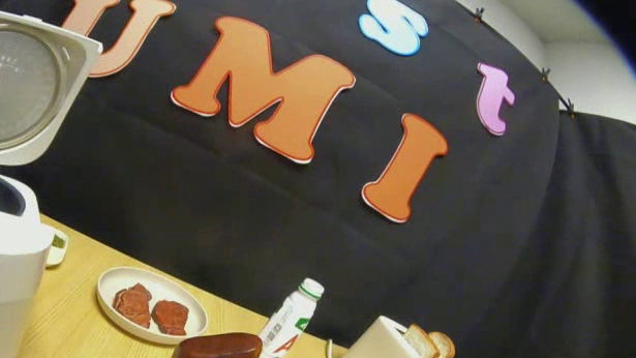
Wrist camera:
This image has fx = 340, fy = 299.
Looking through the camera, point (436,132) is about 34.4 in away.
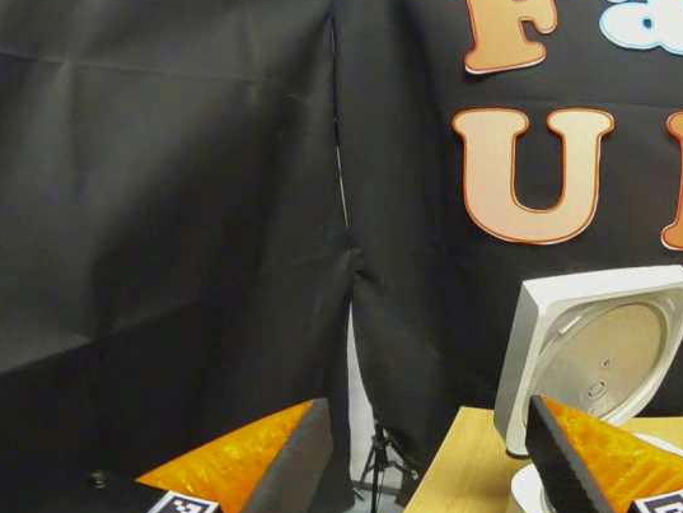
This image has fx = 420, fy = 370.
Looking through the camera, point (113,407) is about 18.3 in away.
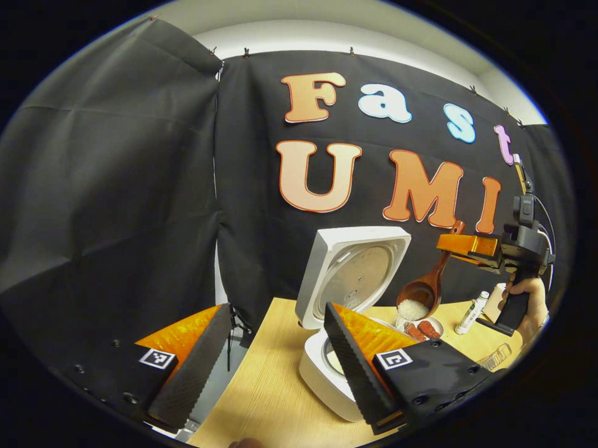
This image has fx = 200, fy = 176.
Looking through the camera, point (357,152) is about 27.3 in away.
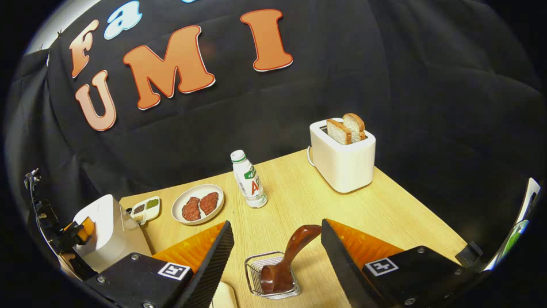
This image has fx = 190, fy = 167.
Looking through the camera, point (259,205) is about 19.5 in away.
